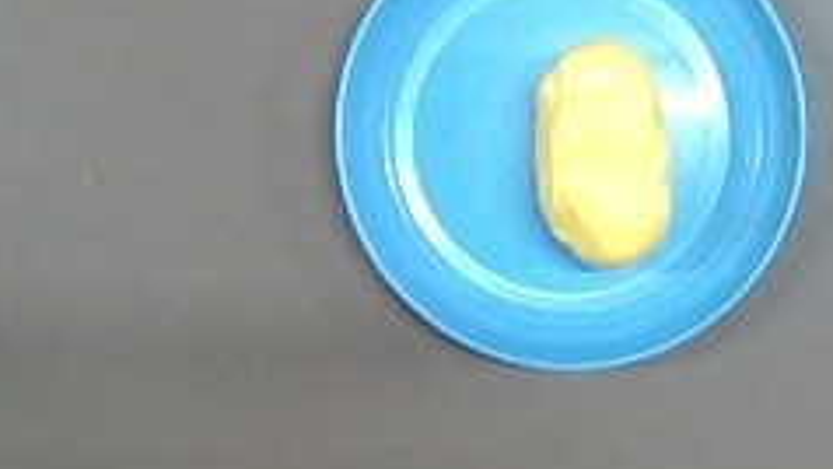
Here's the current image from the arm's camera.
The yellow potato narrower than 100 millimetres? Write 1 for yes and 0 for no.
1
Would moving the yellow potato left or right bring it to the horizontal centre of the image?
Left
